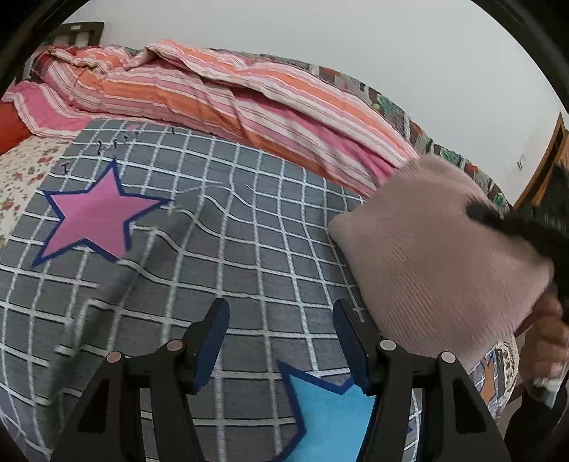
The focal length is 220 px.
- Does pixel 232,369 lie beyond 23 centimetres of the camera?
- Nope.
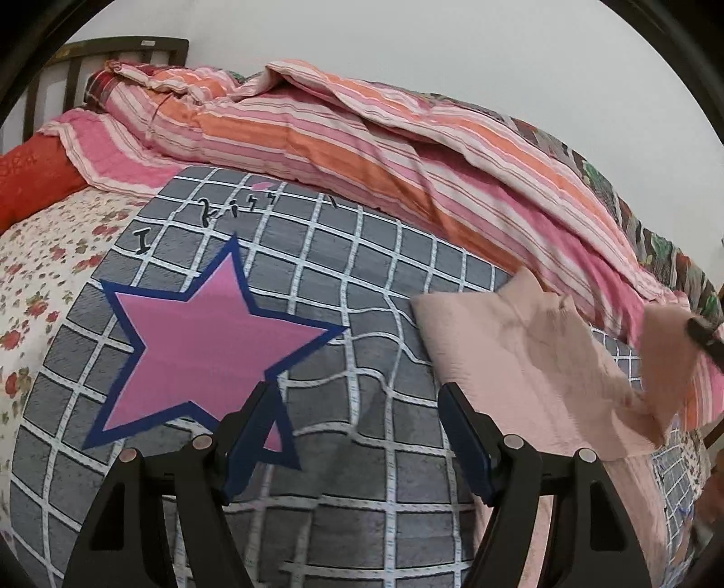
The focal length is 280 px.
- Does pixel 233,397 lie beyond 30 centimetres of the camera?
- Nope.
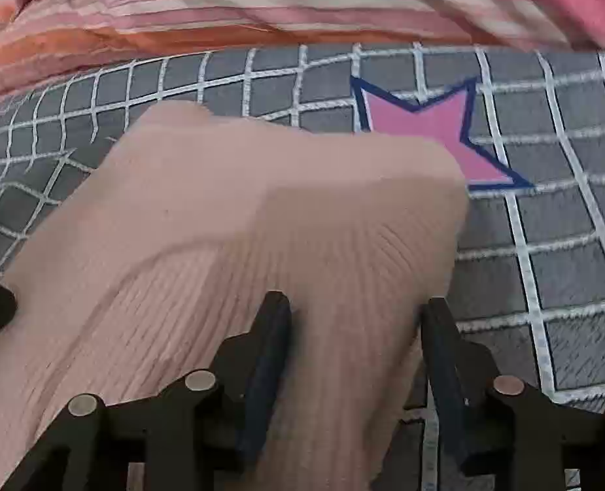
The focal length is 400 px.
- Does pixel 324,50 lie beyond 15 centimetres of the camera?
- Yep.
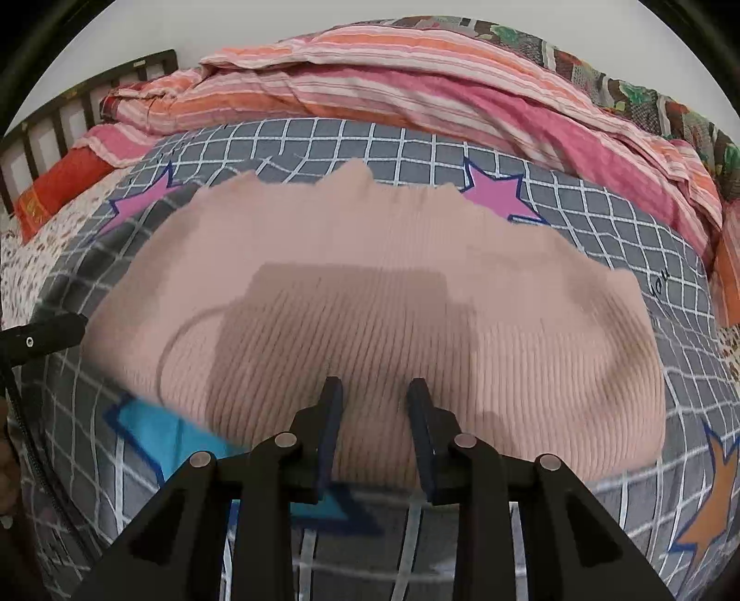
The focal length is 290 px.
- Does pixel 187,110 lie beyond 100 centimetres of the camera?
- Nope.
